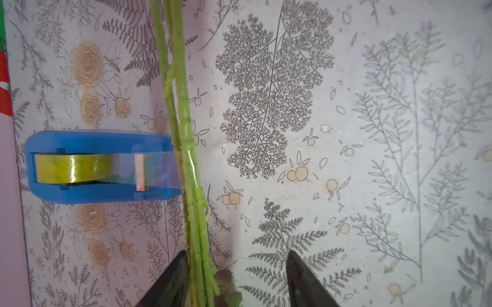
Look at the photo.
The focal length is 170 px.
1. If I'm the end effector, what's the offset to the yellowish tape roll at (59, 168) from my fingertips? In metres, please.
0.123 metres left, 0.030 metres up, 0.040 metres forward
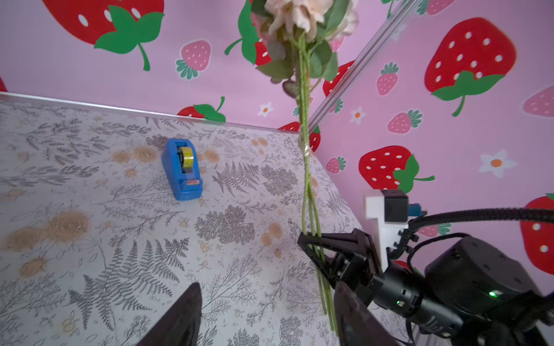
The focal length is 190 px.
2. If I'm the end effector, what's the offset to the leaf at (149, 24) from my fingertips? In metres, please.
0.214 metres left, 0.163 metres up, 0.360 metres forward
